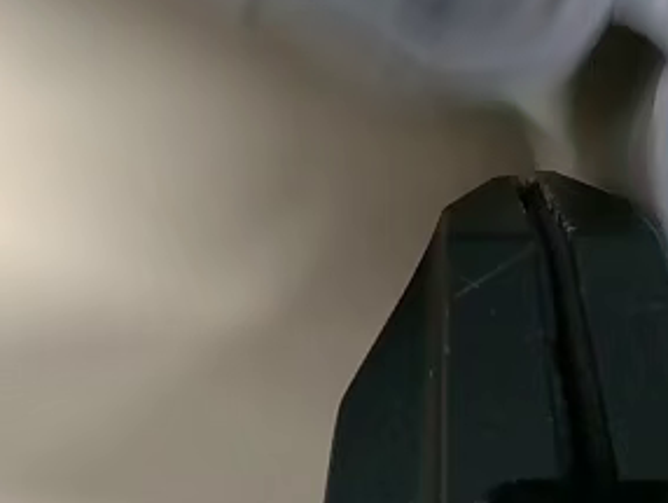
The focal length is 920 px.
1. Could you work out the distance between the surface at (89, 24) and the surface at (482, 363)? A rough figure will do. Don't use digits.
five centimetres
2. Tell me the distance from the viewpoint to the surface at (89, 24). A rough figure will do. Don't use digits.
nine centimetres
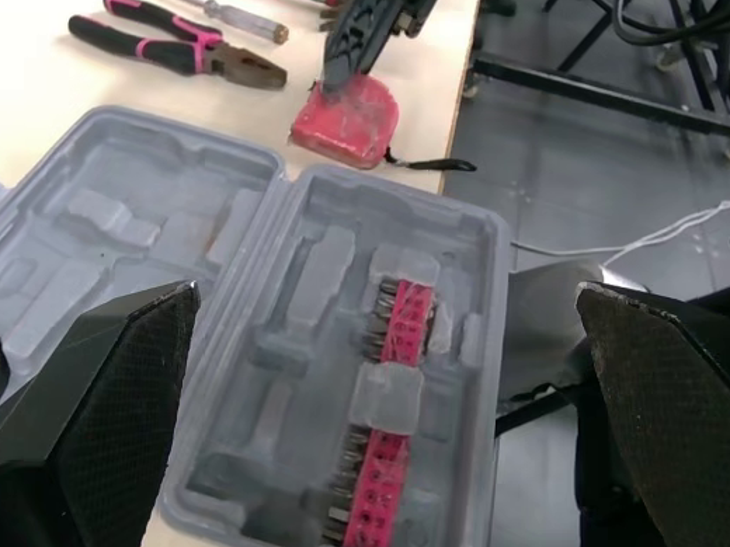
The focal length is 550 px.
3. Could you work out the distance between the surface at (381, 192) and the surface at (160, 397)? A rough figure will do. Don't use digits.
twenty-three centimetres
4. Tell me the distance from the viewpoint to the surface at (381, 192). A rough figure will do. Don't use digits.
thirty centimetres
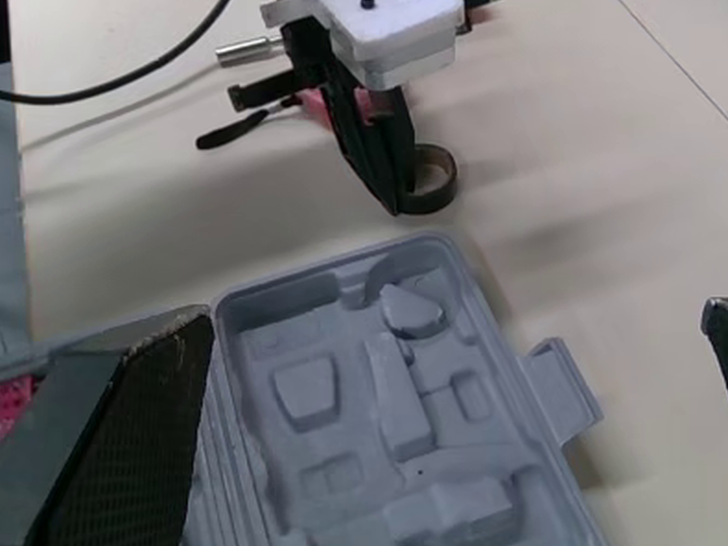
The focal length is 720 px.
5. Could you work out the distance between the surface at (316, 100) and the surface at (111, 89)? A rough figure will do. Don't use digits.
thirteen centimetres
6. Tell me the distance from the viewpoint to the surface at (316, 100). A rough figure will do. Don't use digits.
forty-one centimetres
